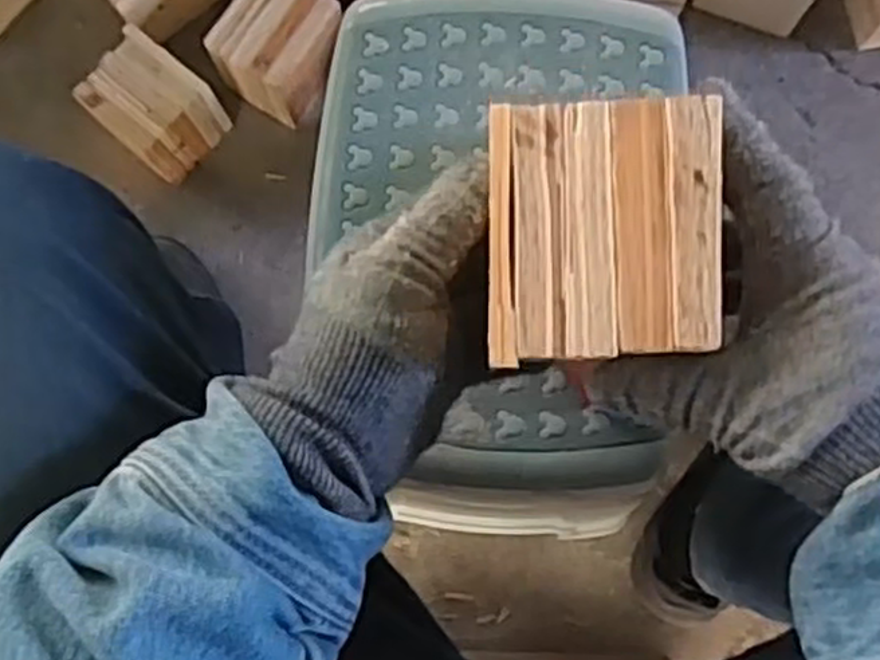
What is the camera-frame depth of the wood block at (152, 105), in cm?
88.2
